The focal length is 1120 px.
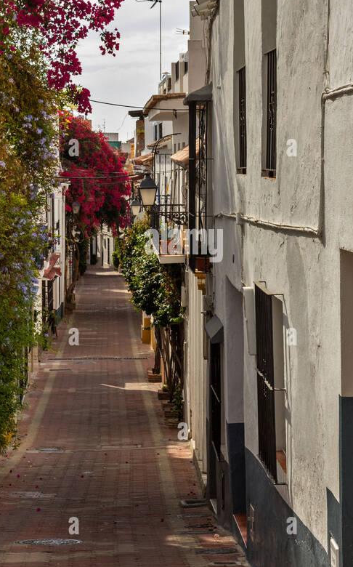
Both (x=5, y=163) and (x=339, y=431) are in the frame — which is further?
(x=5, y=163)

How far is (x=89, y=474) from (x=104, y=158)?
3350 cm

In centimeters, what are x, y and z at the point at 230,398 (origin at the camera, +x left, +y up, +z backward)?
(-63, -135, -1312)

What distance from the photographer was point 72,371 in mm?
32317

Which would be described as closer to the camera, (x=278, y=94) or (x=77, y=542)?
(x=278, y=94)

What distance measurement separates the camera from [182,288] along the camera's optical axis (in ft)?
75.2

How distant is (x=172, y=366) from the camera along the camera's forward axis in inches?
1069

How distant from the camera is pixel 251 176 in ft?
35.7

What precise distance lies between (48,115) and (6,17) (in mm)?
1845

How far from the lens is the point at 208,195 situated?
48.8 feet

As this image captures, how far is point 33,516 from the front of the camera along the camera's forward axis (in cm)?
1454

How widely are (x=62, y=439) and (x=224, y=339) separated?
9550 millimetres

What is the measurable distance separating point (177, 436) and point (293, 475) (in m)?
14.2

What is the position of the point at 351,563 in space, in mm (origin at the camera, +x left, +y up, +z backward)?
(-1055, -1686, -6761)

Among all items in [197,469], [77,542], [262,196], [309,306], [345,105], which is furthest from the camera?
[197,469]

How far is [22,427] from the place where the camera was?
23.4m

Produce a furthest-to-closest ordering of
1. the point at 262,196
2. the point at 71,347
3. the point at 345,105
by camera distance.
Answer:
the point at 71,347 → the point at 262,196 → the point at 345,105

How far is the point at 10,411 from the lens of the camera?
1621cm

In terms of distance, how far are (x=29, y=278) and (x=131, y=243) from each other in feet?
47.5

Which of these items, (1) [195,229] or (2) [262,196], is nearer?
(2) [262,196]

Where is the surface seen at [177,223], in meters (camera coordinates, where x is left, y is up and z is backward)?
(-0.02, 1.09, -20.35)

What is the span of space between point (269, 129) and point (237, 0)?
2.75 metres

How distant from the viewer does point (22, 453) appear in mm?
20616
